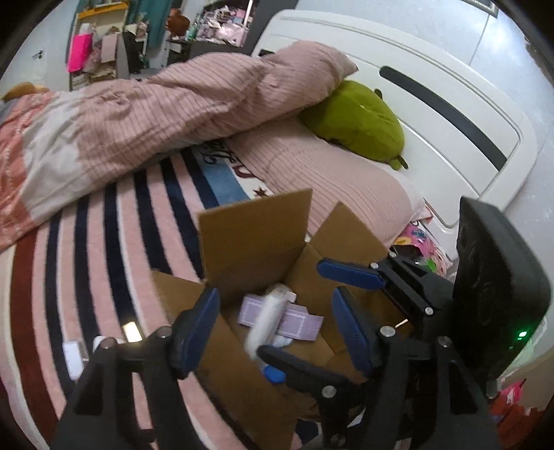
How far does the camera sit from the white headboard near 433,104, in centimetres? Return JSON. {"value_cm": 44}
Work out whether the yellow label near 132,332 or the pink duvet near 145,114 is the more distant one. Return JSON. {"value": "pink duvet"}
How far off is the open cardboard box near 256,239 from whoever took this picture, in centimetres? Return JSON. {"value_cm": 21}
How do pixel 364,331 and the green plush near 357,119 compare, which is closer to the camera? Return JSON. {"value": "pixel 364,331"}
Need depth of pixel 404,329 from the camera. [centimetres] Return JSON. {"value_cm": 17}
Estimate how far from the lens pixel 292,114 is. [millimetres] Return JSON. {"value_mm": 548}
